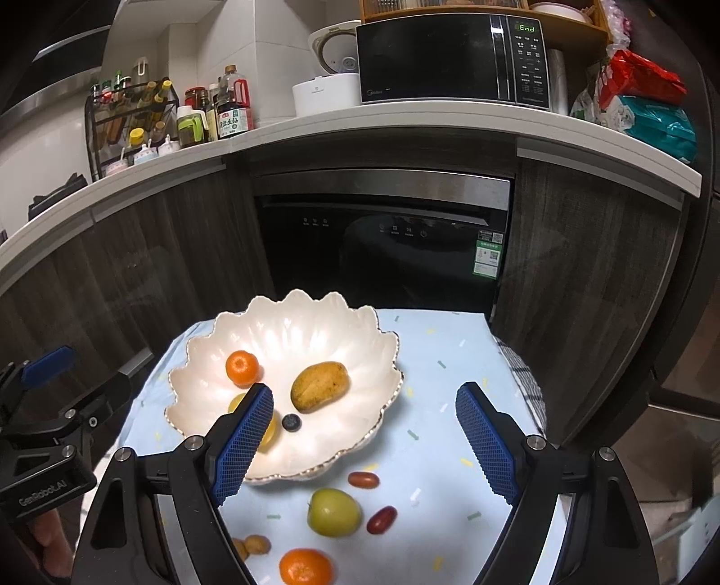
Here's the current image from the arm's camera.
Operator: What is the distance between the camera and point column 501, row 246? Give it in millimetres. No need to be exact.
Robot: Approximately 411 mm.
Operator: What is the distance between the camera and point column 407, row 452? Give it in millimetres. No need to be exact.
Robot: Approximately 263 mm.
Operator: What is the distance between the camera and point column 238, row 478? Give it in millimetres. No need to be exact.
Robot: Approximately 73 mm.
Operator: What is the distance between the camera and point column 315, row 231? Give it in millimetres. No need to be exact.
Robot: Approximately 596 mm.
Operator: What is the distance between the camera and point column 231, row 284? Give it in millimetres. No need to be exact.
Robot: Approximately 699 mm.
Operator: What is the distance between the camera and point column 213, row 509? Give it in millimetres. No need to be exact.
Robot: Approximately 47 mm.
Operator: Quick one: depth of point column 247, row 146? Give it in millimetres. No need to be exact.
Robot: Approximately 515 mm.
